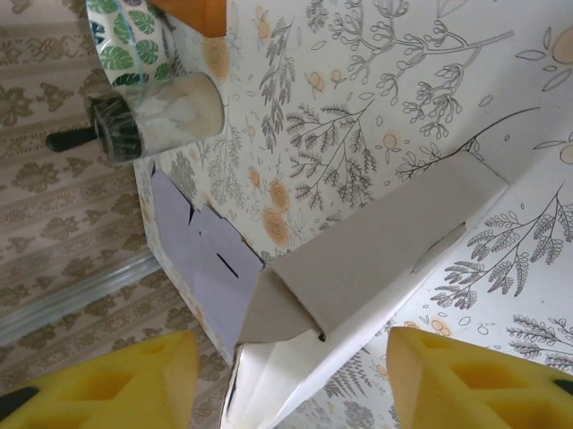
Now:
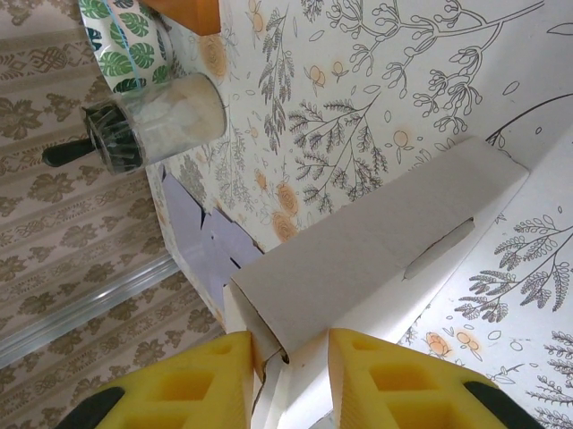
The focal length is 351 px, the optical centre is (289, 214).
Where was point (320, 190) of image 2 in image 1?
[312, 188]
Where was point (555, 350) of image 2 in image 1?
[515, 332]
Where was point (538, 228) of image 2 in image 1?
[504, 222]
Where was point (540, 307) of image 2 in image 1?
[504, 293]
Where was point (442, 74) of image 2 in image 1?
[429, 86]
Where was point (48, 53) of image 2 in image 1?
[46, 43]
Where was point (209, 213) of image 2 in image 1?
[199, 209]
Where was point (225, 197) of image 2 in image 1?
[216, 194]
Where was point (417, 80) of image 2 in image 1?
[407, 90]
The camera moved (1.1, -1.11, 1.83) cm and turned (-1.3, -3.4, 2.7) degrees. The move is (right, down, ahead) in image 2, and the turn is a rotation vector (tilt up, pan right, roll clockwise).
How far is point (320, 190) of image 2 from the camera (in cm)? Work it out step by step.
Match in image 1: (312, 188)
Lens distortion: small
With the camera's turn undone = (312, 188) rotated by (1.3, 3.4, -2.7) degrees = (332, 178)
Disparity in x = 332 - 320 = 12 px
Pixels from centre = 332 - 289 = 43 px
Depth = (focal length * move right - pixels from centre * move ahead) / disparity = (351 * 1.1 - 43 * 1.83) / 12 = (386.1 - 78.69) / 12 = 307.41 / 12 = 25.6 cm
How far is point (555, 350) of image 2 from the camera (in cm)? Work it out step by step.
Match in image 1: (515, 332)
Lens distortion: small
With the camera's turn undone = (515, 332) rotated by (1.3, 3.4, -2.7) degrees = (549, 316)
Disparity in y = 316 - 350 = -34 px
Pixels from centre = 316 - 214 = 102 px
Depth = (focal length * move down - pixels from centre * move ahead) / disparity = (351 * (-1.11) - 102 * 1.83) / (-34) = (-389.61 - 186.66) / (-34) = -576.27 / (-34) = 16.9 cm
